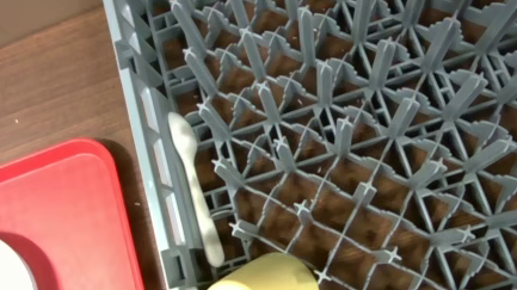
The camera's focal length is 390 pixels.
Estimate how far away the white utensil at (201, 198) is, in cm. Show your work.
Physical size ≈ 15.4 cm
Edge pixels: (177, 113), (221, 264)
Size in pixels = √((221 − 177)² + (264 − 113)²) = 157 px
Depth = focal length × physical size ÷ size in pixels = 390 × 15.4 ÷ 157 = 38.3 cm
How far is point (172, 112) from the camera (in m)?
0.387
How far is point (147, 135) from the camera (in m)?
0.324
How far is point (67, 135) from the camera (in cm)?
44.6
